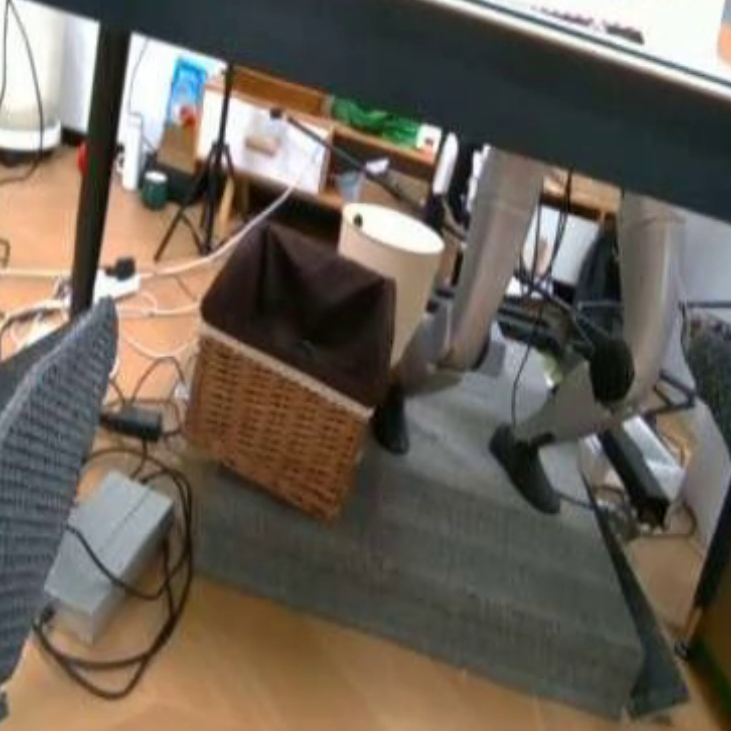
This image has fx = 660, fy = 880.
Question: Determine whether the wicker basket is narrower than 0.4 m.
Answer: Yes

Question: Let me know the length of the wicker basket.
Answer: 0.289 m

